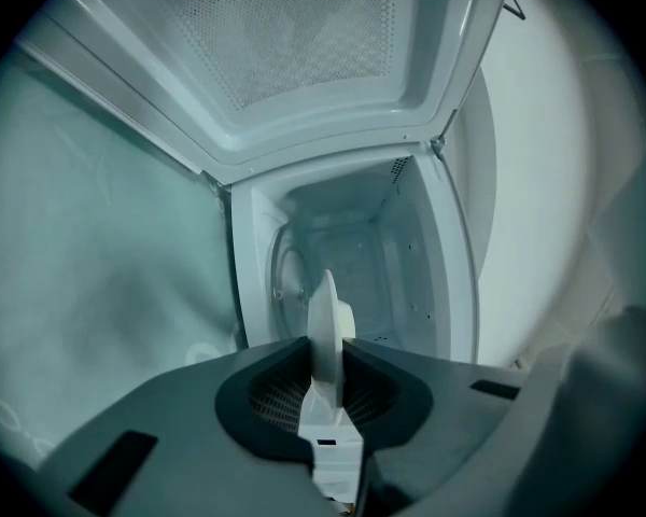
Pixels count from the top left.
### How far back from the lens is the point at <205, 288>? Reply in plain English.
The estimated depth of the point at <205, 288> from the camera is 135mm.

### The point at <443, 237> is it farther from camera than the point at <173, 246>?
Yes

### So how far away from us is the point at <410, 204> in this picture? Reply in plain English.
From the look of it, the point at <410, 204> is 183mm from the camera.

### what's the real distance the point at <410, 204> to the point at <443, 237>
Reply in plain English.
Straight-line distance, the point at <410, 204> to the point at <443, 237>: 69mm.

